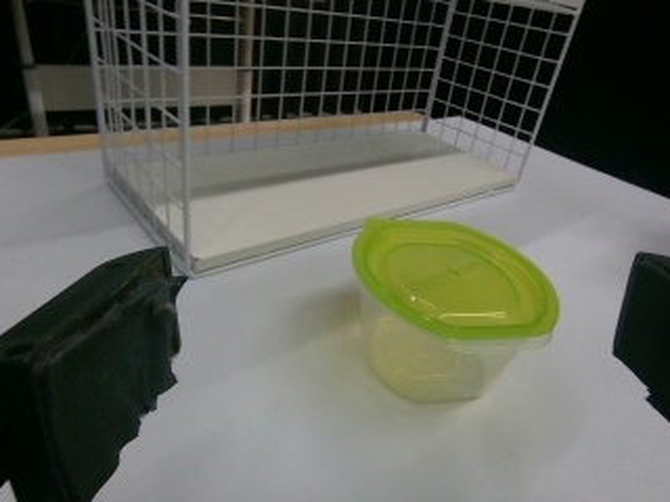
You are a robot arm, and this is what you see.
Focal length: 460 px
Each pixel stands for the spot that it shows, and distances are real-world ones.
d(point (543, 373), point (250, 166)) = 0.297m
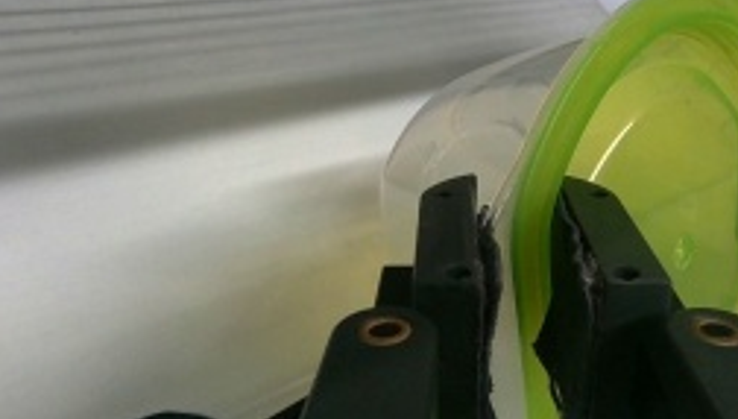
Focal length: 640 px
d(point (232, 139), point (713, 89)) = 0.139m
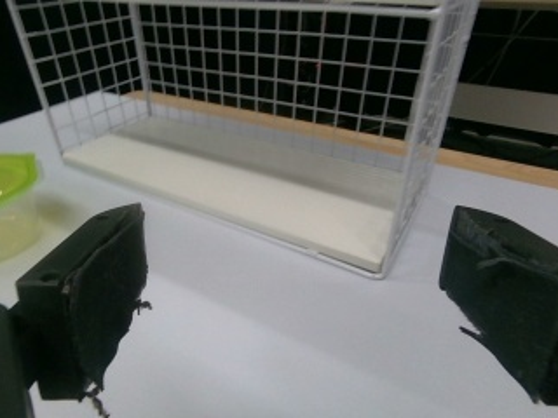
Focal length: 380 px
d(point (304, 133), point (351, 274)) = 0.284m
